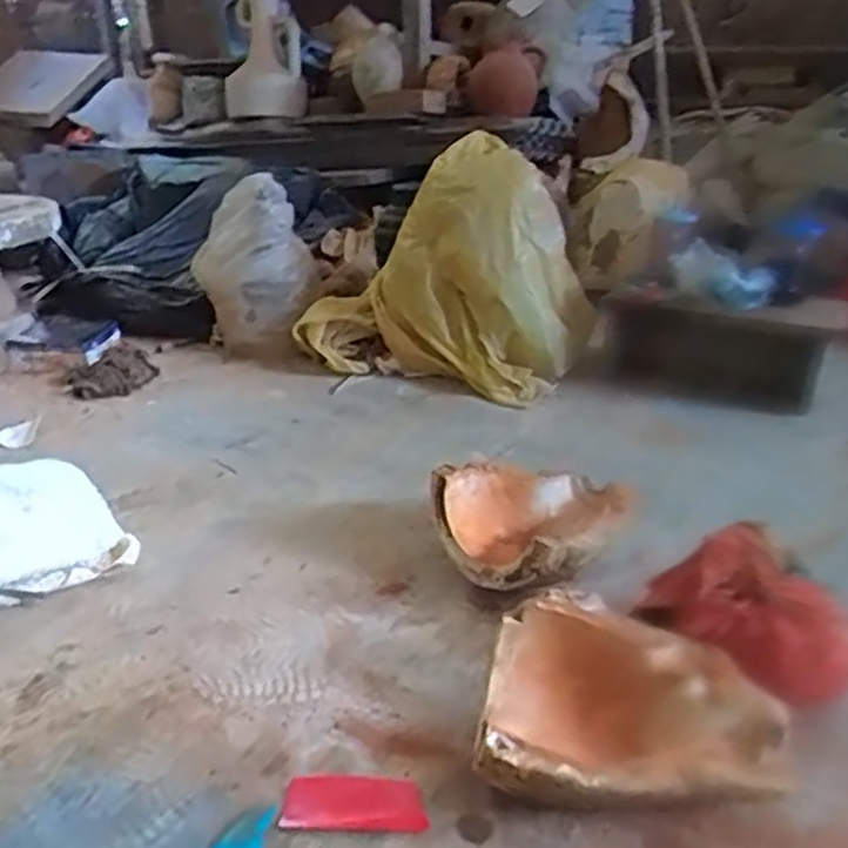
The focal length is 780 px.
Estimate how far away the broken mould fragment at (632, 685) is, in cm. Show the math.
Edges: (480, 714), (789, 712)
Physical size ≈ 24.3 cm
Size in the image = √((789 − 480)² + (714 − 712)²) = 309 px
Distance = focal length × physical size / size in the image = 780 × 24.3 / 309 = 61.3 cm
